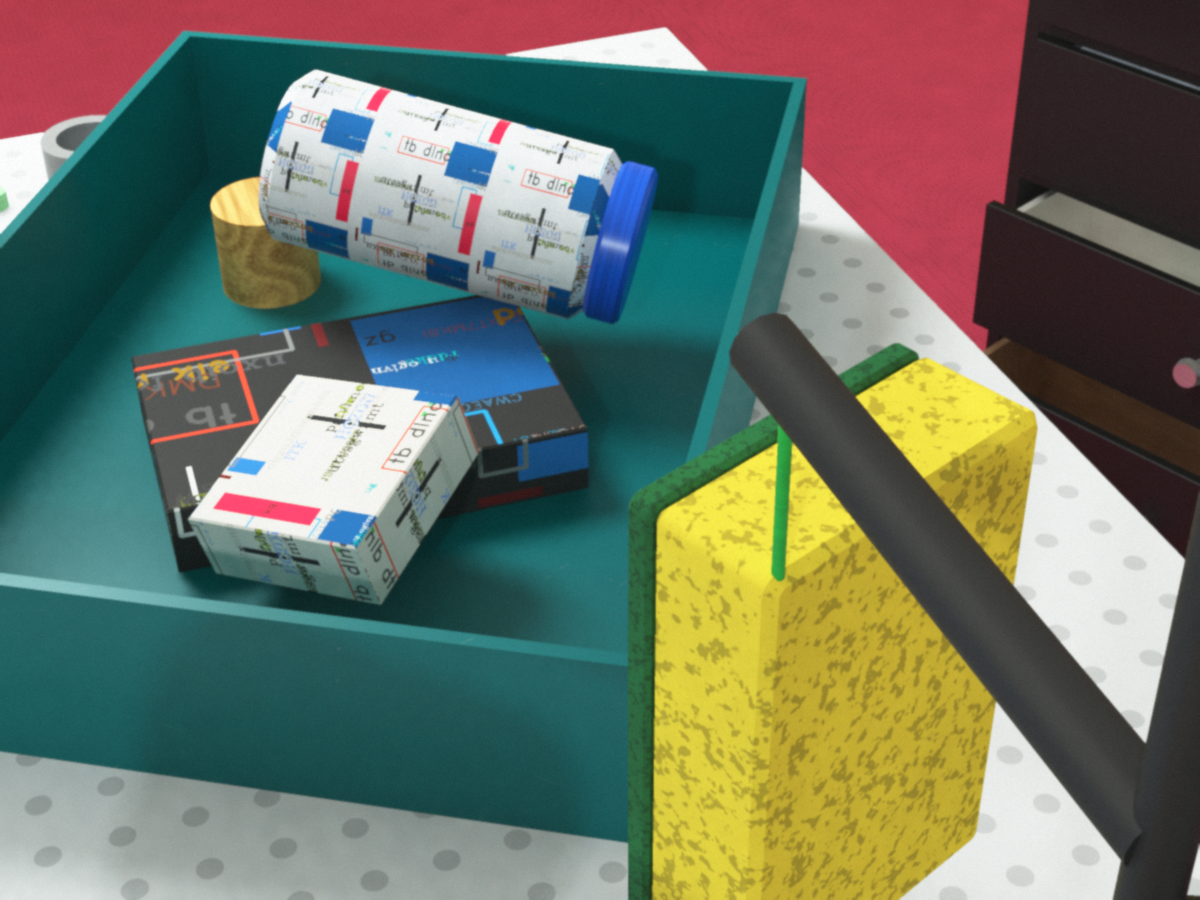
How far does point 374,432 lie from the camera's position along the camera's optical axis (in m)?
0.681

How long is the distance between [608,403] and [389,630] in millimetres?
241

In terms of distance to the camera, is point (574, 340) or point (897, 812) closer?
point (897, 812)

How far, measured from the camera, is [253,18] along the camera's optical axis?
3.012 metres

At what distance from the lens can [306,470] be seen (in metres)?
0.674

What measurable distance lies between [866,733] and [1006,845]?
27.2cm

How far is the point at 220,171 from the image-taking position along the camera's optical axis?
96.7 centimetres

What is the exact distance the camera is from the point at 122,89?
2.815 metres

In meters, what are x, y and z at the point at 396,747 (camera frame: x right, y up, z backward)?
(-0.064, -0.093, -0.605)

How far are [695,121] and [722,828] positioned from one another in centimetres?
59.0

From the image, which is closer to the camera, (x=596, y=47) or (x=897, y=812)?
(x=897, y=812)

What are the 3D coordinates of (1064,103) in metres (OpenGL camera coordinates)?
(0.438, 0.327, -1.827)

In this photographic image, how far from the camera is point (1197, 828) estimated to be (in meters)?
0.227

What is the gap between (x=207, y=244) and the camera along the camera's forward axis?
908 millimetres

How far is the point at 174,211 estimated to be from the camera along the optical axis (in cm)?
93.0

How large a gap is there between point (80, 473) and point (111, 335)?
0.331 ft

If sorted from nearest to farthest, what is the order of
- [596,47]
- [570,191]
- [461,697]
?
[461,697] < [570,191] < [596,47]
